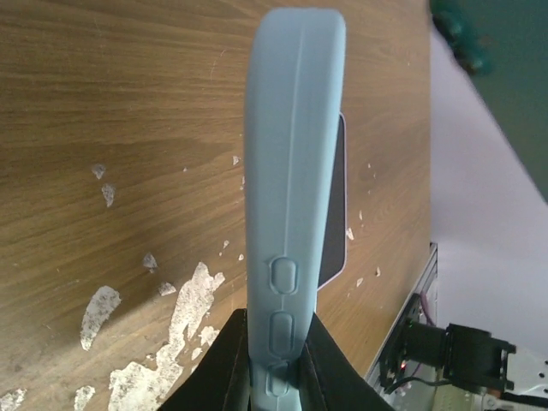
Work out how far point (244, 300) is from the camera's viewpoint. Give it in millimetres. 226
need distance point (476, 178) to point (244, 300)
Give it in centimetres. 64.7
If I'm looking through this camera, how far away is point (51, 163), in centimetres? 12.7
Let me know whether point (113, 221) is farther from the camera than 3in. yes
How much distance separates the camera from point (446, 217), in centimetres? 74.7
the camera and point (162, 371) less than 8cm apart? no
